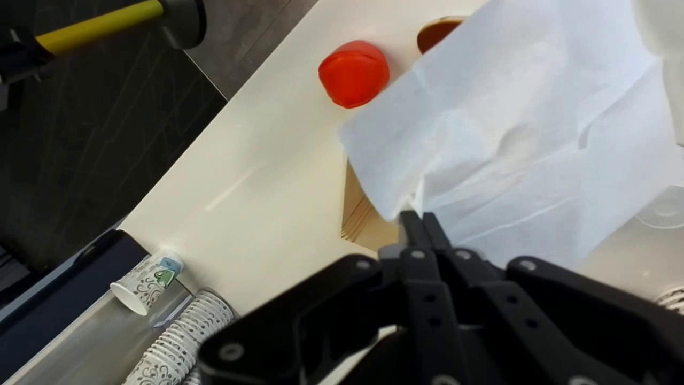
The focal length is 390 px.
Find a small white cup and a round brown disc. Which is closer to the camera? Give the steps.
Small white cup: at (139, 289), depth: about 75.4 cm
Round brown disc: at (440, 27), depth: about 29.1 cm
Compare the depths: 29.1 < 75.4
Closer to the camera: round brown disc
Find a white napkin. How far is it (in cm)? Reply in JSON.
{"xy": [514, 139], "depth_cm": 17.7}
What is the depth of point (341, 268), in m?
0.12
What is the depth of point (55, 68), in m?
2.37
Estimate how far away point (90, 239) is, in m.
4.03
